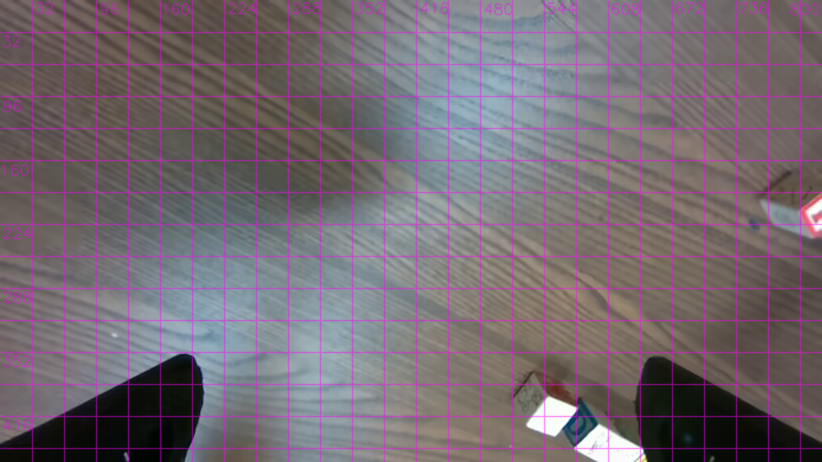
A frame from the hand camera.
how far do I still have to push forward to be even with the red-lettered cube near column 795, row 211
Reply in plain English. 18.8 centimetres from the fingertips.
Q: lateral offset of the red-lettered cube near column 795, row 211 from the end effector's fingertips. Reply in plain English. For the red-lettered cube near column 795, row 211: 26.0 centimetres to the right.
